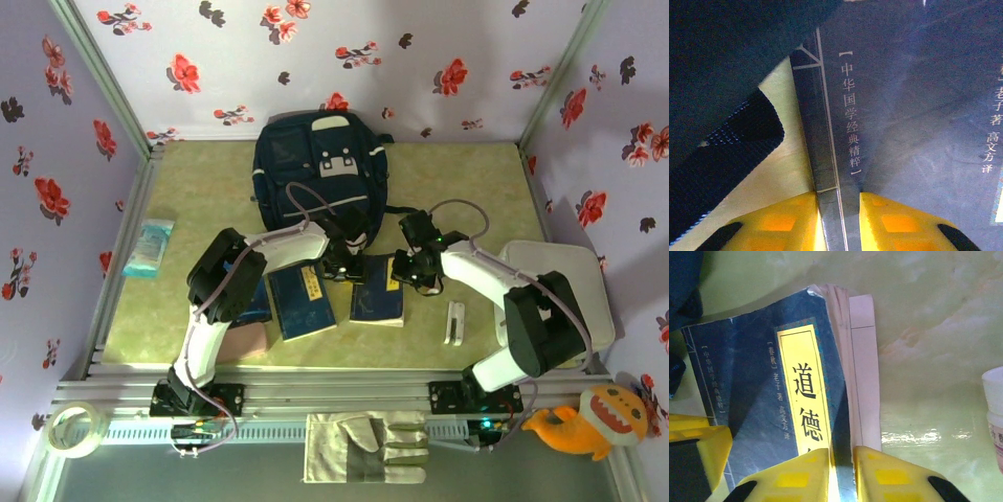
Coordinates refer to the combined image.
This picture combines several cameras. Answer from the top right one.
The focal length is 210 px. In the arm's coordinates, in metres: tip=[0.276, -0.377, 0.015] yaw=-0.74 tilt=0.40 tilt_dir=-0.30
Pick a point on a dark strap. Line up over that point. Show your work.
Dark strap: pixel (726, 151)
Where the gripper would land: (838, 189)
Offset right in the picture: about -0.040 m
Offset up in the picture: about 0.033 m
Picture right, in the arm's axes = (cos(yaw), sin(yaw)) = (cos(-0.74), sin(-0.74)) = (0.738, -0.674)
Picture up, in the arm's axes = (-sin(yaw), cos(yaw)) = (0.674, 0.738)
Move = offset right * picture right + offset up * picture up = -0.040 * (0.738, -0.674) + 0.033 * (0.674, 0.738) = (-0.007, 0.051) m
Goal = tip + move = (0.276, -0.377) + (-0.007, 0.051) = (0.269, -0.326) m
Length of the move = sqrt((-0.007)^2 + 0.051^2) = 0.051 m
Lined up before the move (within 0.02 m)? 0.051 >= 0.02, so no
